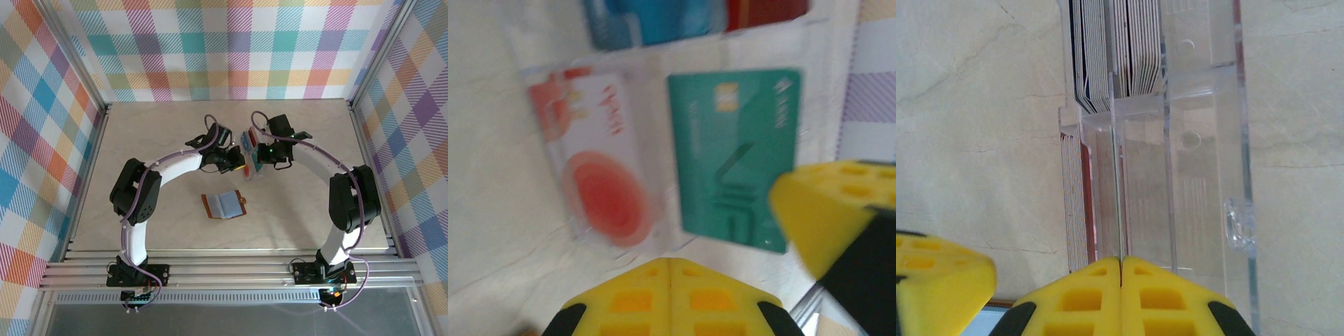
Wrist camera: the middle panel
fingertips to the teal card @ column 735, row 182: 55 millimetres
